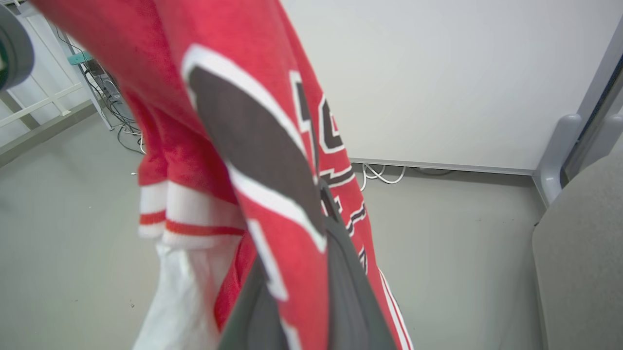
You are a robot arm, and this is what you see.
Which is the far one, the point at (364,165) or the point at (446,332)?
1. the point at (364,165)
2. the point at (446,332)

1. the point at (364,165)

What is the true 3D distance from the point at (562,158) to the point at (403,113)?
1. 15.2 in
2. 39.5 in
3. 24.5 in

1. 15.2 in

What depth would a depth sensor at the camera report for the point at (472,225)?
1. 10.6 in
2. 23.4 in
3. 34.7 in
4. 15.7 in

2. 23.4 in

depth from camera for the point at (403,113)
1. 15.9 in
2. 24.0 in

2. 24.0 in

